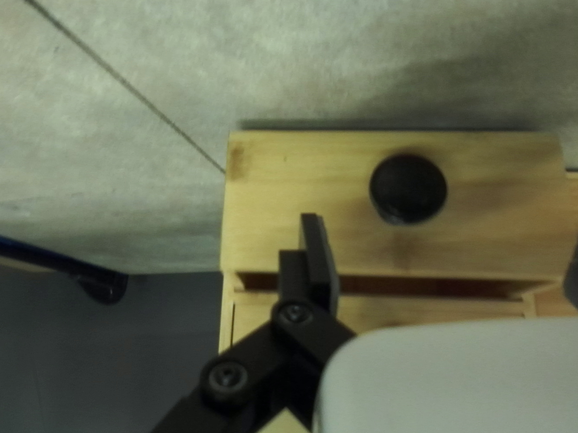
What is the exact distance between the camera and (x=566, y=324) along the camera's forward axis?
0.274ft

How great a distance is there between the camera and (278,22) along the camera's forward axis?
161mm

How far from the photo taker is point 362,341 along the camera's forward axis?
8.1 centimetres

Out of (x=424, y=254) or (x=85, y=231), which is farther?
(x=85, y=231)

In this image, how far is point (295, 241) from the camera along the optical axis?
20.2 cm

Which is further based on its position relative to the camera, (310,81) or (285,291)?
(310,81)

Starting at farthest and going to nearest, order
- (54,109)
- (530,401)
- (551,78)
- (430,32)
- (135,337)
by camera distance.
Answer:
(135,337) > (54,109) > (551,78) > (430,32) > (530,401)

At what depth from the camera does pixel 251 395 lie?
0.309 feet

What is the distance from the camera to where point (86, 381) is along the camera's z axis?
672mm

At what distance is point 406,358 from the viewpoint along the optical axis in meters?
0.076

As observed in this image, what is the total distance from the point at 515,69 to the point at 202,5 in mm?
125

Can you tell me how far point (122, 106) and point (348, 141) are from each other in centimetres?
11.0

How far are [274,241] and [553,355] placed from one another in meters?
0.135

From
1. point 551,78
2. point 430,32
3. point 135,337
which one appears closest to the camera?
point 430,32

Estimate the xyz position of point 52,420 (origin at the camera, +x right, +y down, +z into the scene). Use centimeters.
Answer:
(-35.7, 30.9, 67.0)

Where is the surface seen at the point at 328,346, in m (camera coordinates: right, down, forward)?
(0.008, 0.027, 0.096)

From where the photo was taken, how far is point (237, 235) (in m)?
0.202

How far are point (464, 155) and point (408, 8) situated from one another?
3.32 inches

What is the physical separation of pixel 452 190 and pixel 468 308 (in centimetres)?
6.8

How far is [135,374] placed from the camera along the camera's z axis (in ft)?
2.141

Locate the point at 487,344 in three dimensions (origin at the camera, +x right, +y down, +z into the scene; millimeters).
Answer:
(33, 22, 79)

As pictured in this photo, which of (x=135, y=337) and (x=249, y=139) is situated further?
(x=135, y=337)

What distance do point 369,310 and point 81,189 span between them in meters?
0.225
